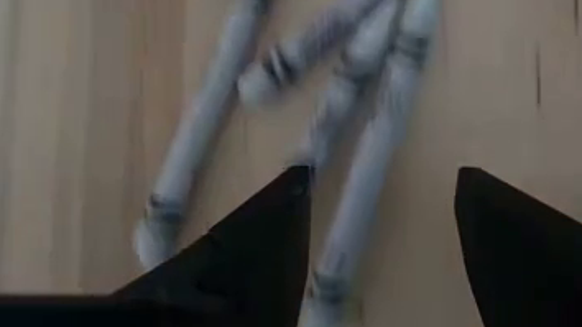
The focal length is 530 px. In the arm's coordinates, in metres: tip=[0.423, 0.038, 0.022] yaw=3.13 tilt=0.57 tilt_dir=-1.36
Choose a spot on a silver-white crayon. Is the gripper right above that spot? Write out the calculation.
Silver-white crayon: at (160, 225)
Going straight down, the gripper lands at: (394, 197)
Gap right in the picture ≈ -0.056 m
Gap up in the picture ≈ -0.007 m
Picture right, in the arm's axes = (cos(yaw), sin(yaw)) = (cos(3.13), sin(3.13)) = (-1.000, 0.012)
Picture up, in the arm's axes = (-sin(yaw), cos(yaw)) = (-0.012, -1.000)
Move = gap right * picture right + gap up * picture up = -0.056 * (-1.000, 0.012) + (-0.007) * (-0.012, -1.000) = (0.056, 0.006) m
Target = tip + move = (0.423, 0.038) + (0.056, 0.006) = (0.479, 0.044) m
Distance to move = sqrt(0.056^2 + 0.006^2) = 0.056 m
Lined up (within 0.02 m)? 0.056 >= 0.02, so no
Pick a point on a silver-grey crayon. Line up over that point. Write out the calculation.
Silver-grey crayon: at (331, 278)
Going straight down, the gripper lands at: (394, 197)
Gap right in the picture ≈ -0.015 m
Gap up in the picture ≈ -0.019 m
Picture right, in the arm's axes = (cos(yaw), sin(yaw)) = (cos(3.13), sin(3.13)) = (-1.000, 0.012)
Picture up, in the arm's axes = (-sin(yaw), cos(yaw)) = (-0.012, -1.000)
Move = gap right * picture right + gap up * picture up = -0.015 * (-1.000, 0.012) + (-0.019) * (-0.012, -1.000) = (0.015, 0.019) m
Target = tip + move = (0.423, 0.038) + (0.015, 0.019) = (0.438, 0.057) m
Distance to move = sqrt(0.015^2 + 0.019^2) = 0.024 m
Lined up before moving (within 0.02 m)? 0.024 >= 0.02, so no
